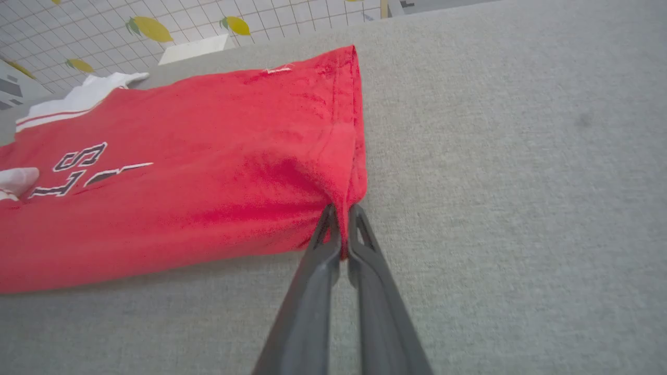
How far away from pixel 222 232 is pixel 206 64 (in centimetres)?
25.1

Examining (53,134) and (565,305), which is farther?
(53,134)

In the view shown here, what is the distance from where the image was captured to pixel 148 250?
0.161 m

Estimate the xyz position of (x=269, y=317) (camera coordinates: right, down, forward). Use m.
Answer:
(-0.038, 0.078, 0.152)

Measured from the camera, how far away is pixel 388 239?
0.526 feet

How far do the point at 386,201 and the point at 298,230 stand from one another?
2.47 inches

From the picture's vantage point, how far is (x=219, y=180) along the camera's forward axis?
0.542 feet

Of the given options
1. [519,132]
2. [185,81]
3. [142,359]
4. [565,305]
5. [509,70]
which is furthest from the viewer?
[185,81]

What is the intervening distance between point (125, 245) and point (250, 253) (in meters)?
0.086

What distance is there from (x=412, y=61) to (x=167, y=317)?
0.281m

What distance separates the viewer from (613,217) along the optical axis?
5.68 inches

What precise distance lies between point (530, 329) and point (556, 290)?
2.6 centimetres

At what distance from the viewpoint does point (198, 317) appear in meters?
0.159

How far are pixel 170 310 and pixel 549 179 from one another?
25.6cm

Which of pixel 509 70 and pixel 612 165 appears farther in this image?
pixel 509 70

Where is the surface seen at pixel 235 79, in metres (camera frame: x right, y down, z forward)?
(-0.096, -0.105, 0.250)

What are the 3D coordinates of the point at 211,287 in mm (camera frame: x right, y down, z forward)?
(-79, 65, 166)

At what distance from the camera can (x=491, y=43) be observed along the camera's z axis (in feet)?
0.769

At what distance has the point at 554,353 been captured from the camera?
12.2 cm

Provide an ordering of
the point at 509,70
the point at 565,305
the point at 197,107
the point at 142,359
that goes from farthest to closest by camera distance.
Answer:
the point at 197,107 → the point at 509,70 → the point at 142,359 → the point at 565,305

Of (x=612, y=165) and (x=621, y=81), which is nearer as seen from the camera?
(x=612, y=165)

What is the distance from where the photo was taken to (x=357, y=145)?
7.35 inches

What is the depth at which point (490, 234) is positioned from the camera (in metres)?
0.152
